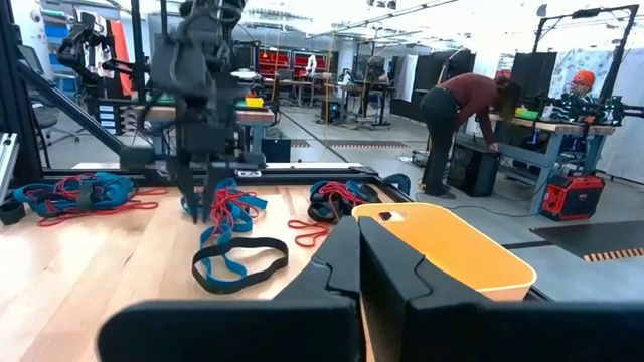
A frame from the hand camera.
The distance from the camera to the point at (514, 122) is 3.02 m.
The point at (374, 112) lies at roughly 5.80 m from the camera.
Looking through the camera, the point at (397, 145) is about 4.94 m away.
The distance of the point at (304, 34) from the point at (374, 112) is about 1.78 m.
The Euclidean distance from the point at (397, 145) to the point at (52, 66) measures 4.34 m.
